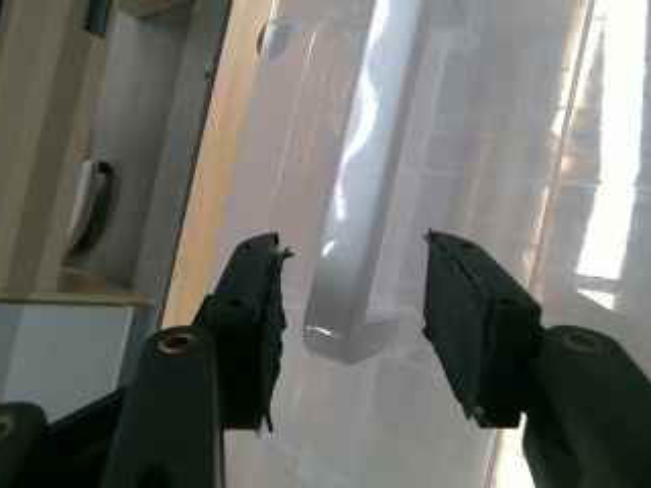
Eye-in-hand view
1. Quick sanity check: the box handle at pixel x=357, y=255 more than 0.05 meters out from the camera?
Yes
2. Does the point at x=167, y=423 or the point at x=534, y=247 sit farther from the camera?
The point at x=534, y=247
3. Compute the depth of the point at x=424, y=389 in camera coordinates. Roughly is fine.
Roughly 0.32 meters
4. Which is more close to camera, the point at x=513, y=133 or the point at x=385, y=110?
The point at x=385, y=110
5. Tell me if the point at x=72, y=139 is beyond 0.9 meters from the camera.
Yes
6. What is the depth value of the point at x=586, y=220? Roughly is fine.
Roughly 0.27 meters
